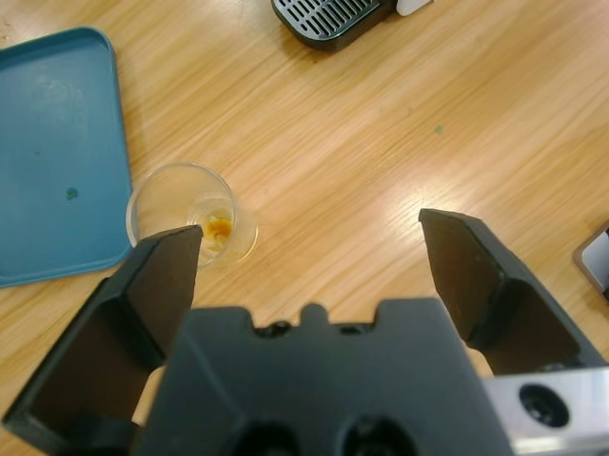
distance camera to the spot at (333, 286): 26cm
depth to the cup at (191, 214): 27cm
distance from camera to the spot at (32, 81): 27cm
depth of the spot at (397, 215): 26cm
